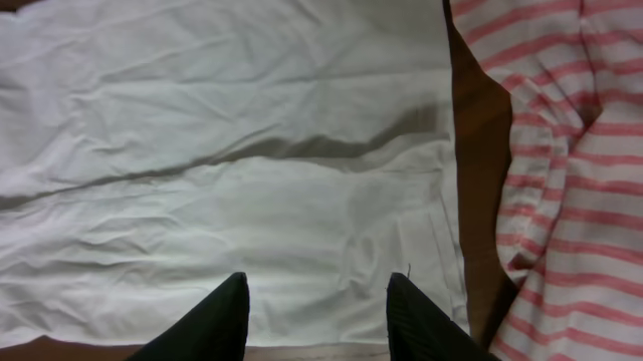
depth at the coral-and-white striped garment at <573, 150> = 21.1 centimetres
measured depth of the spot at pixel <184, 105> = 26.2 centimetres
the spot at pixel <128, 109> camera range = 26.9 centimetres
